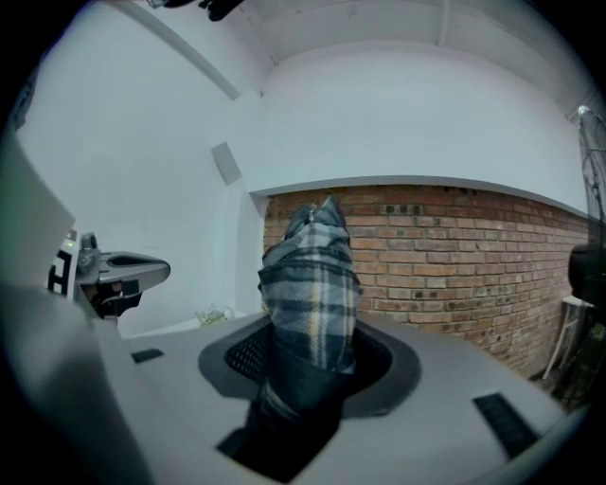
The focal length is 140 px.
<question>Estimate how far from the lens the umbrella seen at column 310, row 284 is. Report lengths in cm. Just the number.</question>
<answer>7.2</answer>
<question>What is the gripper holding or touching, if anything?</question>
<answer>It seems to be touching or holding a dark plaid bundle that looks like a folded umbrella.</answer>
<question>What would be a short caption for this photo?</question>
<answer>Plaid fabric bundle before a brick wall</answer>
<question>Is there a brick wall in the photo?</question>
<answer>Yes, there is.</answer>
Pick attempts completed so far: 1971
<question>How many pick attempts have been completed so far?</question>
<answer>So far, 1971 pick attempts have been completed.</answer>
